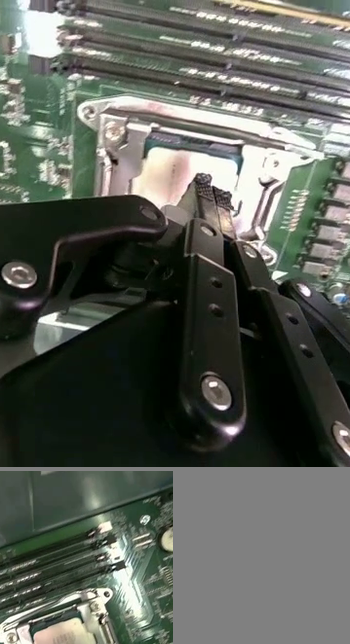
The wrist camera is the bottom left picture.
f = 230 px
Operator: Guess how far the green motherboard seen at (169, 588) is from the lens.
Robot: 203 mm.
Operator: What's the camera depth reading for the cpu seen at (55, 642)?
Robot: 170 mm.
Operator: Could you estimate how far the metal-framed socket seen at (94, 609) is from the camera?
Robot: 181 mm.
